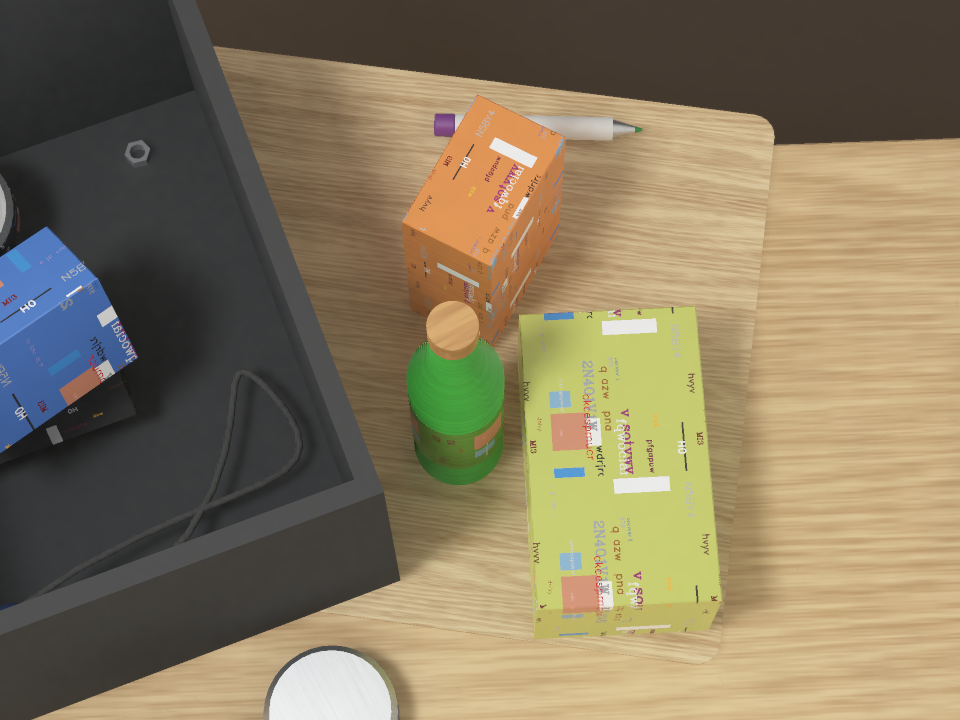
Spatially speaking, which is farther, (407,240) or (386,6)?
(386,6)

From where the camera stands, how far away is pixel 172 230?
4.751 feet

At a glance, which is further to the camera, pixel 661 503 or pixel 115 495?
pixel 115 495

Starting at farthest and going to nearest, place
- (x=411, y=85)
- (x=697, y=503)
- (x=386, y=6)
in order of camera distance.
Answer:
(x=386, y=6), (x=411, y=85), (x=697, y=503)

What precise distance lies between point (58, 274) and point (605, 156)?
41.6 centimetres

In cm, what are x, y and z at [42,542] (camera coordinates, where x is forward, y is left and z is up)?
(137.6, 29.0, -12.1)

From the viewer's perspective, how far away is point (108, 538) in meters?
1.377

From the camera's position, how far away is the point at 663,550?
1.281 metres

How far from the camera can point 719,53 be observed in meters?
2.078

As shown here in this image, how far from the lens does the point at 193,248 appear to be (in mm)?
1444

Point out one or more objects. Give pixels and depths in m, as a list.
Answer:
- bottle [456, 398]: 1.240 m
- box [485, 216]: 1.283 m

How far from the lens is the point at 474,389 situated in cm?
123.9

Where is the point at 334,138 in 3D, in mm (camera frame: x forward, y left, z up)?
(1474, 103, 157)

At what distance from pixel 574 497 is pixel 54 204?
43.8 cm

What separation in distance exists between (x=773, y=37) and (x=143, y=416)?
90.1 centimetres

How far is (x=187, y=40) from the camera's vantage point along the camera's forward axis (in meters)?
1.260

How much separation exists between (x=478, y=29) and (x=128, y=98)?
620mm

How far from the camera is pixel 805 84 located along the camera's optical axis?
2151mm
